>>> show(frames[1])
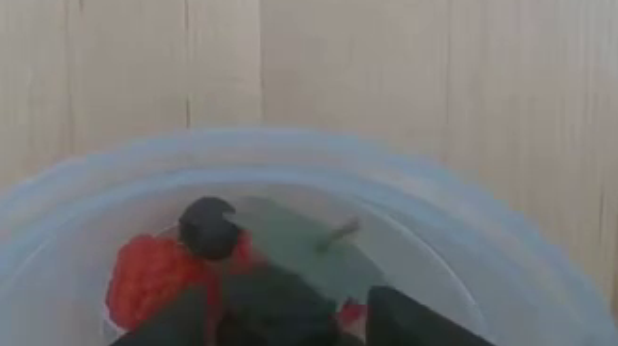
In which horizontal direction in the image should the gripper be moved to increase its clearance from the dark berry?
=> right
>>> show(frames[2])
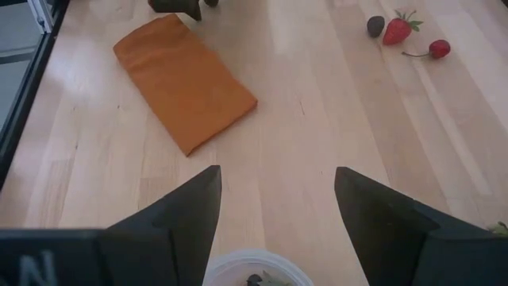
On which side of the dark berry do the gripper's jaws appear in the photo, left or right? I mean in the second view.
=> left
